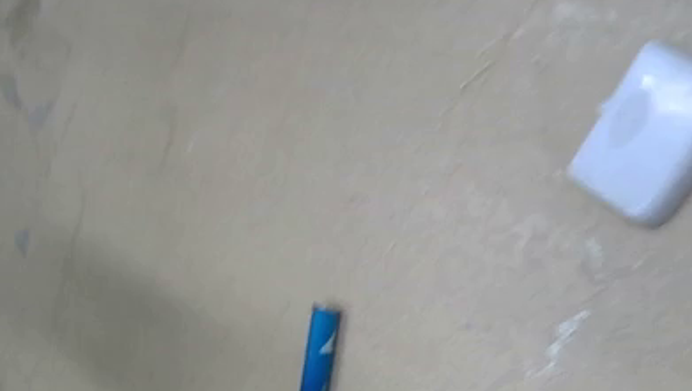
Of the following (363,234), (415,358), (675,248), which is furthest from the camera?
(363,234)

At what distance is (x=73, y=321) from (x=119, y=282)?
0.143 feet

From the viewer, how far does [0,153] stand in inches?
19.26

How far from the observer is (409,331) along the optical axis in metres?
0.278

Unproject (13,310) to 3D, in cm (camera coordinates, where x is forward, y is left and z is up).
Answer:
(45.8, 18.8, -6.6)

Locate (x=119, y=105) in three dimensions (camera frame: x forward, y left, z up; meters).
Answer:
(0.415, 0.114, 0.045)

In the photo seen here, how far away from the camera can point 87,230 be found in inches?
16.48

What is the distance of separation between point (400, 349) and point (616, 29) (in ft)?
0.440

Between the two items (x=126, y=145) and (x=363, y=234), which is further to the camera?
(x=126, y=145)

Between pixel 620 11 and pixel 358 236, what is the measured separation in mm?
126

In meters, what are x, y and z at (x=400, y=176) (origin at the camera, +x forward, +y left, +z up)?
(0.291, -0.021, 0.007)

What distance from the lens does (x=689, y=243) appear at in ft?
0.714

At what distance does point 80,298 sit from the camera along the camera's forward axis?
416 mm

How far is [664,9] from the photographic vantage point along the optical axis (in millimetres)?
233

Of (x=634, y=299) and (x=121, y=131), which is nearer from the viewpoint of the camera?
(x=634, y=299)

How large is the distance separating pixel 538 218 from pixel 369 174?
0.076 metres

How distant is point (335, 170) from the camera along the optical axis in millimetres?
313

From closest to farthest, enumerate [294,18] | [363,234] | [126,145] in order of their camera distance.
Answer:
1. [363,234]
2. [294,18]
3. [126,145]

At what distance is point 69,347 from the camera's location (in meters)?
0.417

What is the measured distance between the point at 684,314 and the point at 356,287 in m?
0.125

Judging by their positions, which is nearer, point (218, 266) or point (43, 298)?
point (218, 266)

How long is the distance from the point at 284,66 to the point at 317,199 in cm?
6.3

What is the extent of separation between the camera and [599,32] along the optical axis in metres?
0.247
